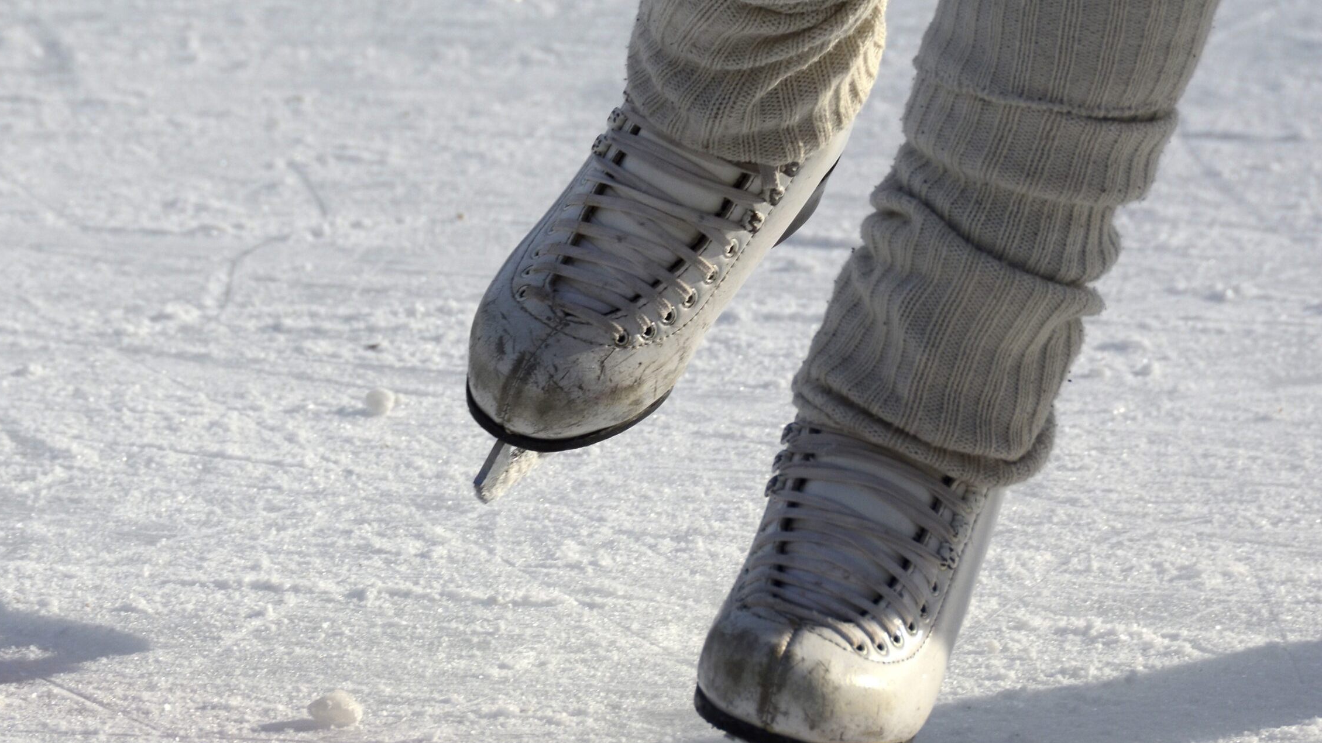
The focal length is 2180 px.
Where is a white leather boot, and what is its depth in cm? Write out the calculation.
Pixel: (624, 284)
Endpoints: (483, 425), (846, 134)
Size in the image = √((846 - 483)² + (425 - 134)²) = 465 px
True size ≈ 23.1 cm
Depth = focal length × true size / size in the image = 2180 × 23.1 / 465 = 108.3 cm
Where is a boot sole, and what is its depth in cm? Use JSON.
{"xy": [789, 742], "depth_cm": 95.3}
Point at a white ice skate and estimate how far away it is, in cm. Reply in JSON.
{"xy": [840, 613], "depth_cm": 98.1}
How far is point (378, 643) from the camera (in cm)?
113.3
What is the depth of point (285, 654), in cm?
112.0
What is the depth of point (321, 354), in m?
1.478
